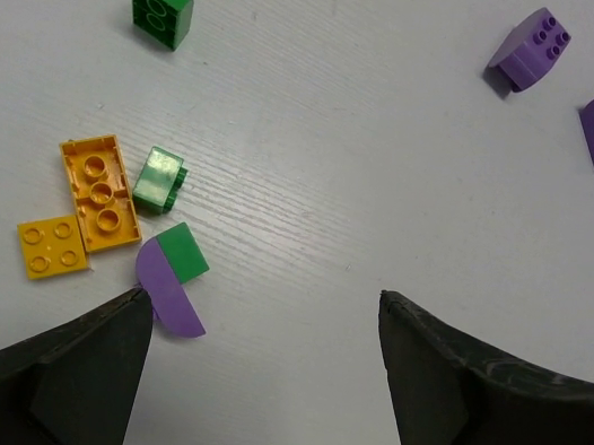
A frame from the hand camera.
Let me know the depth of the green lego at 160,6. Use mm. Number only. 256
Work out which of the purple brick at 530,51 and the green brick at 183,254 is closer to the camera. green brick
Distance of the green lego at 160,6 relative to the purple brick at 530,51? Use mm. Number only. 272
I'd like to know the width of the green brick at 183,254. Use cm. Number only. 1.8
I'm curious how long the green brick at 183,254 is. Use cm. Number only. 3.1
